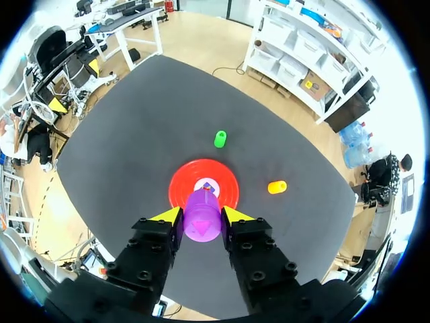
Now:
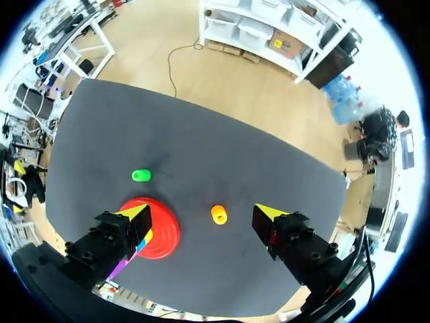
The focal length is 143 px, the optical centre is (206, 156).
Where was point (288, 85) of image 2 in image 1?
[310, 124]
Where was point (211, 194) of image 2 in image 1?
[270, 171]
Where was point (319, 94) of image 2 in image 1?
[335, 137]
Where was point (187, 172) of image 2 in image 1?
[254, 149]
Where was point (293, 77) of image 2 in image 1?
[316, 118]
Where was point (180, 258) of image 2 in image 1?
hidden
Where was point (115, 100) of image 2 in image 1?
[196, 79]
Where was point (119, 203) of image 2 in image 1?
[180, 162]
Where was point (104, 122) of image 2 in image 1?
[182, 90]
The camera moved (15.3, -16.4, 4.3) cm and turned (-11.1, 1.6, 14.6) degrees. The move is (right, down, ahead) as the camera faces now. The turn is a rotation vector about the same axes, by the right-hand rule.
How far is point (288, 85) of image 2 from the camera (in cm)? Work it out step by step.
In image 1: (310, 124)
Lens distortion: too large to triangulate
Depth by eye ≈ 110.6 cm
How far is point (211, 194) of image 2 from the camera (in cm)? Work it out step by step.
In image 1: (270, 171)
Lens distortion: too large to triangulate
Depth by eye ≈ 32.8 cm
